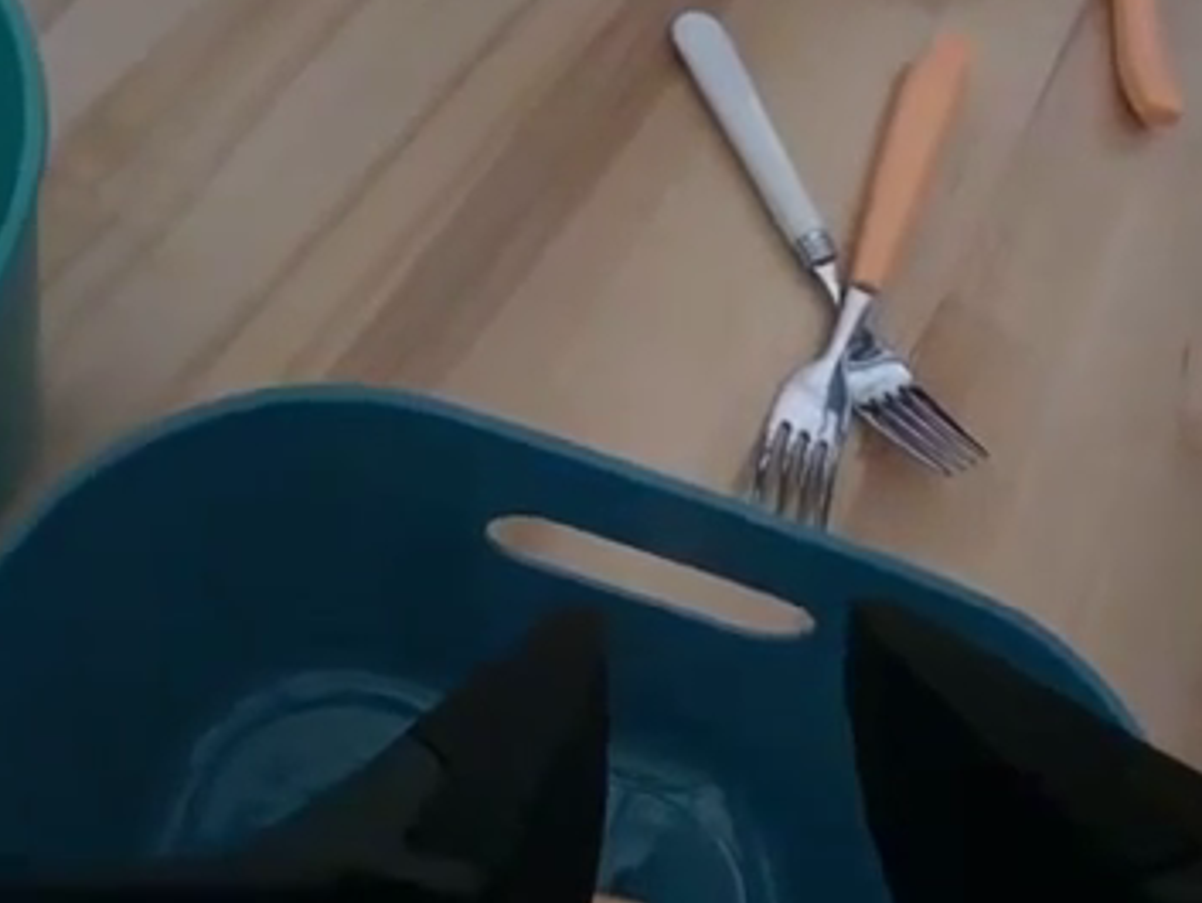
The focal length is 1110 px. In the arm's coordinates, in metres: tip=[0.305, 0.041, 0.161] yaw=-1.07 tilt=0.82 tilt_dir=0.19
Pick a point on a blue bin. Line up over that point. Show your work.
Blue bin: pixel (240, 604)
Where the gripper would land: (460, 835)
Gap right in the image ≈ -0.054 m
Gap up in the image ≈ 0.035 m
Image right, in the arm's axes = (cos(yaw), sin(yaw)) = (cos(-1.07), sin(-1.07)) = (0.480, -0.877)
Image up, in the arm's axes = (-sin(yaw), cos(yaw)) = (0.877, 0.480)
Move = gap right · image right + gap up · image up = -0.054 · (0.480, -0.877) + 0.035 · (0.877, 0.480) = (0.005, 0.064) m
Goal = tip + move = (0.305, 0.041) + (0.005, 0.064) = (0.310, 0.105) m
Length of the move = √(0.005² + 0.064²) = 0.064 m
Already lined up (within 0.02 m)? 0.064 ≥ 0.02, so no
